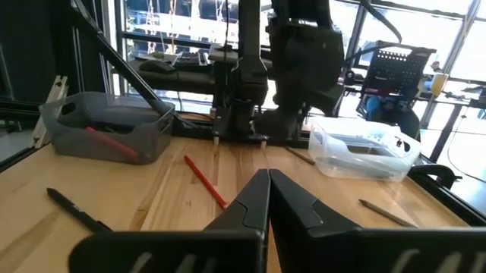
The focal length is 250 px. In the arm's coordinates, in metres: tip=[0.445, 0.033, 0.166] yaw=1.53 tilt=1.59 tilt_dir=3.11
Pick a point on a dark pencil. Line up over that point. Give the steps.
Dark pencil: at (367, 204)
Where the gripper would land: below the image
Gap right in the image ≈ 0.211 m
Gap up in the image ≈ 0.249 m
Image right, in the arm's axes = (cos(yaw), sin(yaw)) = (cos(1.53), sin(1.53)) = (0.041, 0.999)
Image up, in the arm's axes = (-sin(yaw), cos(yaw)) = (-0.999, 0.041)
Move = gap right * image right + gap up * image up = 0.211 * (0.041, 0.999) + 0.249 * (-0.999, 0.041) = (-0.240, 0.221) m
Goal = tip + move = (0.445, 0.033) + (-0.240, 0.221) = (0.205, 0.254) m
Distance to move = sqrt((-0.240)^2 + 0.221^2) = 0.326 m
Lined up before moving (within 0.02 m)? 0.326 >= 0.02, so no
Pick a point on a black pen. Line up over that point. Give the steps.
Black pen: at (95, 226)
Where the gripper would land: below the image
Gap right in the image ≈ -0.166 m
Gap up in the image ≈ 0.133 m
Image right, in the arm's axes = (cos(yaw), sin(yaw)) = (cos(1.53), sin(1.53)) = (0.041, 0.999)
Image up, in the arm's axes = (-sin(yaw), cos(yaw)) = (-0.999, 0.041)
Move = gap right * image right + gap up * image up = -0.166 * (0.041, 0.999) + 0.133 * (-0.999, 0.041) = (-0.140, -0.160) m
Goal = tip + move = (0.445, 0.033) + (-0.140, -0.160) = (0.305, -0.127) m
Distance to move = sqrt((-0.140)^2 + (-0.160)^2) = 0.213 m
Lined up before moving (within 0.02 m)? 0.213 >= 0.02, so no
